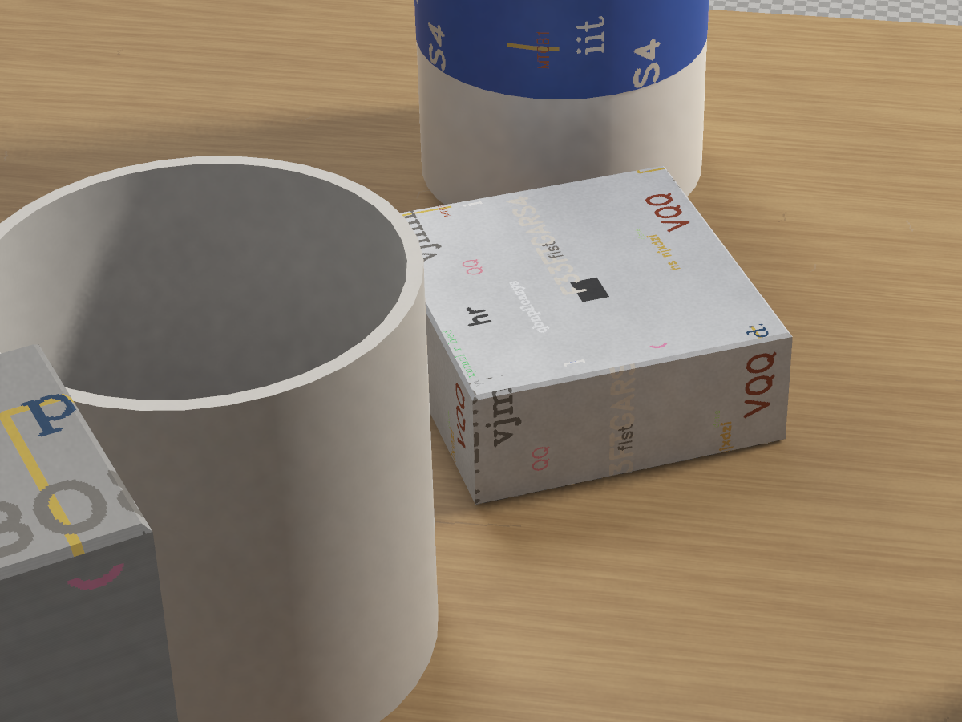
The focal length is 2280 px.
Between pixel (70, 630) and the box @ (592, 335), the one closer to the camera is pixel (70, 630).
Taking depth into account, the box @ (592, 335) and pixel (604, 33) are 4 inches apart.
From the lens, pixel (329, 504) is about 16 inches away.
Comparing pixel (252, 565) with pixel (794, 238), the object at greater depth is pixel (794, 238).
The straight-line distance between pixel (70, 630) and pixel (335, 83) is 17 inches.
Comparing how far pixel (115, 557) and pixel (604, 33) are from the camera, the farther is pixel (604, 33).
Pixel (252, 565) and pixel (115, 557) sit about 7 inches from each other.
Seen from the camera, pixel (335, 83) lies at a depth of 26 inches.
